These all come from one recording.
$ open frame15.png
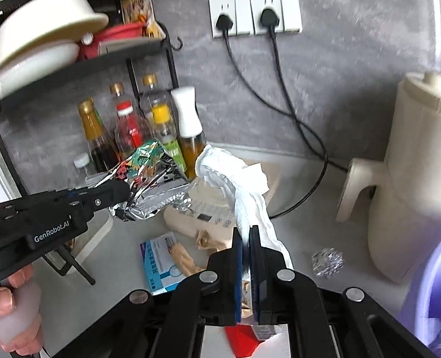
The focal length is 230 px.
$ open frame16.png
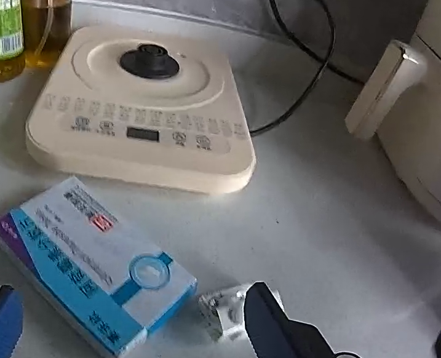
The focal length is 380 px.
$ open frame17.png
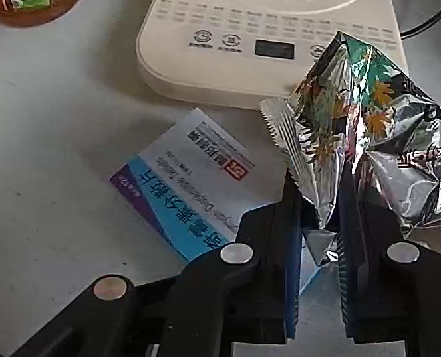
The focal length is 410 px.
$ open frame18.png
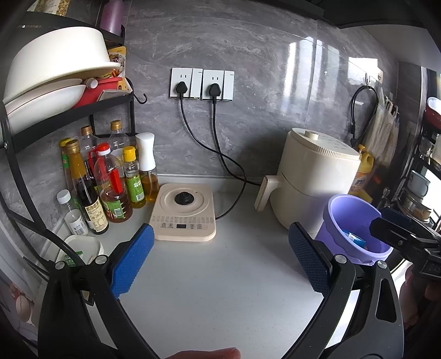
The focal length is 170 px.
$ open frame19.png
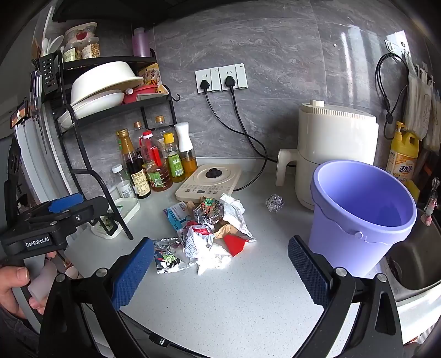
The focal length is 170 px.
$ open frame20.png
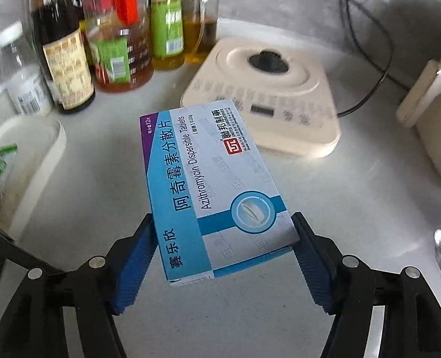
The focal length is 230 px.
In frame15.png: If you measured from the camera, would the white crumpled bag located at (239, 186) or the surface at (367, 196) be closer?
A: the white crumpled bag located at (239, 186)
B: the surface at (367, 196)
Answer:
A: the white crumpled bag located at (239, 186)
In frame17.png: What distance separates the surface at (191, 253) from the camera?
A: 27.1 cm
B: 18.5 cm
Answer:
B: 18.5 cm
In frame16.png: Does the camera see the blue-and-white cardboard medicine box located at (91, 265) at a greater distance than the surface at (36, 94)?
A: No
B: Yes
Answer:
A: No
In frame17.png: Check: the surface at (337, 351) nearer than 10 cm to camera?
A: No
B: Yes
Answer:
A: No
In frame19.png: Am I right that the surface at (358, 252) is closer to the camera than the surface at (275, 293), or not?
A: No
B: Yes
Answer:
B: Yes
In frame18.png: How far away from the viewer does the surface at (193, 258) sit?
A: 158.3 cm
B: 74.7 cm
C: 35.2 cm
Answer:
C: 35.2 cm
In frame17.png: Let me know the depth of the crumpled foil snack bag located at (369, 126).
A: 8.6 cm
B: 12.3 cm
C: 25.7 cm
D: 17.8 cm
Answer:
B: 12.3 cm
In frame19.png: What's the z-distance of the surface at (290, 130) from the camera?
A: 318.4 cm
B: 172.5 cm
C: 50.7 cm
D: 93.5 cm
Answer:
C: 50.7 cm
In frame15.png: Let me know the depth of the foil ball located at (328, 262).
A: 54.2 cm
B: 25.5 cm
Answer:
B: 25.5 cm
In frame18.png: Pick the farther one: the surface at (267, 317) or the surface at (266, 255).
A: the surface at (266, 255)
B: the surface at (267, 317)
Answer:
A: the surface at (266, 255)
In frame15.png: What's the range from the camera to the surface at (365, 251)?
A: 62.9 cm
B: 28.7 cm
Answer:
B: 28.7 cm
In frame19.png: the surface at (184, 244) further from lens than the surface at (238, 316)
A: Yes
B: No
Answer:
A: Yes
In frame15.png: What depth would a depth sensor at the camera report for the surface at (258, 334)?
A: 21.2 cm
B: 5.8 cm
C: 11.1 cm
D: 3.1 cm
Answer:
A: 21.2 cm
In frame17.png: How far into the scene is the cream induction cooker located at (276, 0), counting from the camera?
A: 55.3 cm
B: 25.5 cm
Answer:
B: 25.5 cm
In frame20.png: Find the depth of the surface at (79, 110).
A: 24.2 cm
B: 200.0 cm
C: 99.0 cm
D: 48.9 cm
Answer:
A: 24.2 cm
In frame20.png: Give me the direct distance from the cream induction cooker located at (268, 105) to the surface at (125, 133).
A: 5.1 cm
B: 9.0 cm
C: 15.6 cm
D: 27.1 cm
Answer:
C: 15.6 cm
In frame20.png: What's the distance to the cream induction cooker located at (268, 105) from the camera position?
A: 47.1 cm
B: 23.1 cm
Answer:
B: 23.1 cm
